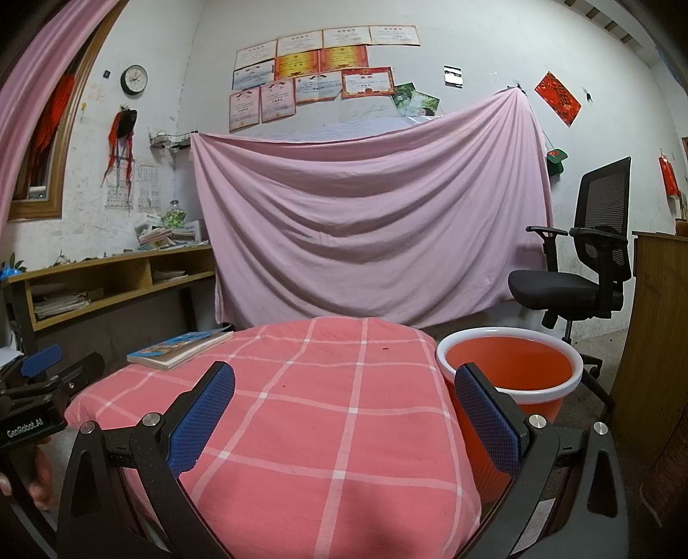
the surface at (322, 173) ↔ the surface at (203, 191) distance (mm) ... 621
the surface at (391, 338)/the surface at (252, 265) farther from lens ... surface at (252, 265)
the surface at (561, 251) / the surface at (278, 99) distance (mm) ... 1794
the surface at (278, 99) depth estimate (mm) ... 1159
